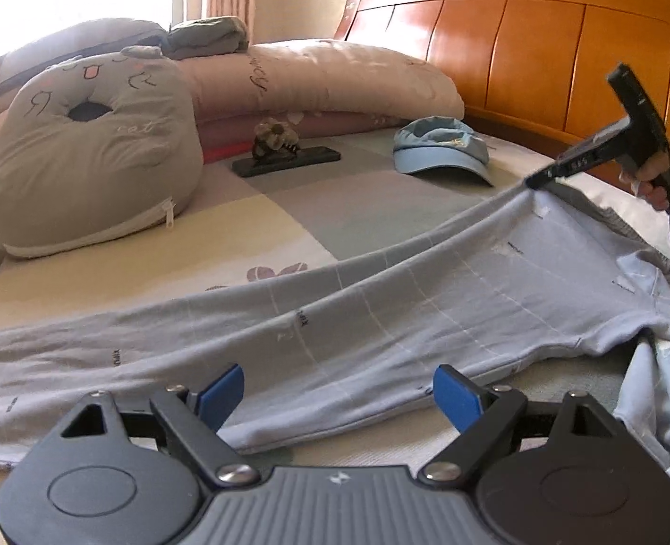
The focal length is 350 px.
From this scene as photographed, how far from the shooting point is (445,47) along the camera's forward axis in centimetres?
94.0

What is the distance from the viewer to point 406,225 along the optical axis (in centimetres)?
34.1

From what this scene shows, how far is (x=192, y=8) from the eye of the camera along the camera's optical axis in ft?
5.30

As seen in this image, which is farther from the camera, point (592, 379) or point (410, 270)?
point (410, 270)

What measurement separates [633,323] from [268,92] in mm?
617

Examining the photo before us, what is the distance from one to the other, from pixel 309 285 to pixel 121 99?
0.37 meters

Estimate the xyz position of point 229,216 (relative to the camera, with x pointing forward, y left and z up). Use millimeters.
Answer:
(358, 111, 60)

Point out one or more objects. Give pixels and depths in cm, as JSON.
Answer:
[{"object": "grey cat pillow", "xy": [93, 152], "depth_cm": 31.2}, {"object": "pale grey-blue garment", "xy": [343, 317], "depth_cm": 20.5}, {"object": "wooden headboard", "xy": [555, 48], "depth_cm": 64.2}, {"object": "light blue cap", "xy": [442, 150], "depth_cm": 48.6}, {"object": "black phone", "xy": [286, 159], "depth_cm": 50.6}]

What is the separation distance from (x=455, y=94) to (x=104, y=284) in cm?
89.9

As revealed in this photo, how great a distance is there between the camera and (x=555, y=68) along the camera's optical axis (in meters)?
0.66

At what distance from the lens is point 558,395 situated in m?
0.16

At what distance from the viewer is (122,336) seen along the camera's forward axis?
0.20m

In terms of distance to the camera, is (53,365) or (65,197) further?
(65,197)

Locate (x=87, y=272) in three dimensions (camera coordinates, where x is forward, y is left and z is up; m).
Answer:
(0.264, 0.225, 0.002)

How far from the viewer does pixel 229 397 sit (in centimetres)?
11.8

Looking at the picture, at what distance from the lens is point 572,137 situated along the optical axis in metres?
0.67

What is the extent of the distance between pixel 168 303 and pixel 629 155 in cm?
41.7

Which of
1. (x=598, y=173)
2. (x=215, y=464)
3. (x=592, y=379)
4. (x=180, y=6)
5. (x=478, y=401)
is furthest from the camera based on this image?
(x=180, y=6)
